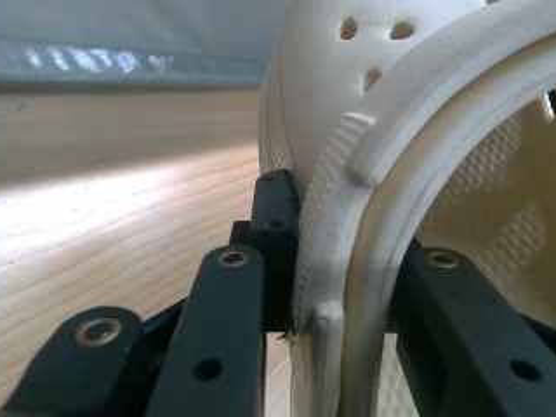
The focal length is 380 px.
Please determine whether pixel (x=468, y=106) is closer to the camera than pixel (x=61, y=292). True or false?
True

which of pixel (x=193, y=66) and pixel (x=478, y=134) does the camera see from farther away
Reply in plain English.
Pixel (x=193, y=66) is the farther one.

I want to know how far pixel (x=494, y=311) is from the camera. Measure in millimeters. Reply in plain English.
That's 60 mm.

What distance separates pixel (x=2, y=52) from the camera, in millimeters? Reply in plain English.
It's roughly 205 mm from the lens.

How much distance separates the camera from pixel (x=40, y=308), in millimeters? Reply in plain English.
Roughly 178 mm.

